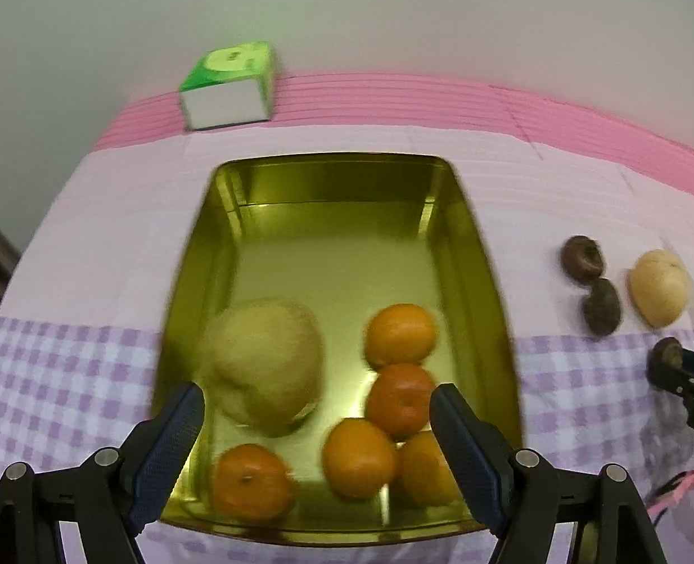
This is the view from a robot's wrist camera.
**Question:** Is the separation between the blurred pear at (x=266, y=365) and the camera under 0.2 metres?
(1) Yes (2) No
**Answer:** (1) Yes

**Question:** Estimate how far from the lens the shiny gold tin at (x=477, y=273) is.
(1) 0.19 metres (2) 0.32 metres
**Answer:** (1) 0.19 metres

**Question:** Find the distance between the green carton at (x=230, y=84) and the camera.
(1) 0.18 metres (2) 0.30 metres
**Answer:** (2) 0.30 metres

